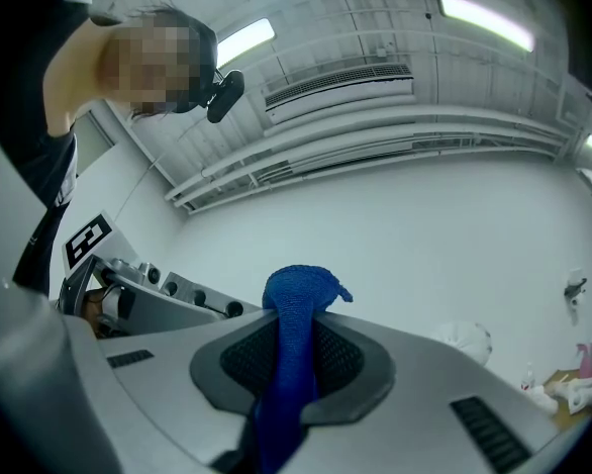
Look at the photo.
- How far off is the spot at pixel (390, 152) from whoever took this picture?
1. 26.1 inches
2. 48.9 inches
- 2
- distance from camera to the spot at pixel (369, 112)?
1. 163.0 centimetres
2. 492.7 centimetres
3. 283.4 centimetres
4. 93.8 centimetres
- 4
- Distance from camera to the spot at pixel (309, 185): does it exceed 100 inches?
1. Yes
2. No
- 2
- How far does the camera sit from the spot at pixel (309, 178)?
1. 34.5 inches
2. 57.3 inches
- 2
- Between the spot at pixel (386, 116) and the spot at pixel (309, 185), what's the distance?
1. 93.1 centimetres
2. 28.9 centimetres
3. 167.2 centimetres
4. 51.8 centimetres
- 1
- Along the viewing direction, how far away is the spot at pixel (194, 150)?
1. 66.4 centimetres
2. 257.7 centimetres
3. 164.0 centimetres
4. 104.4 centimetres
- 3
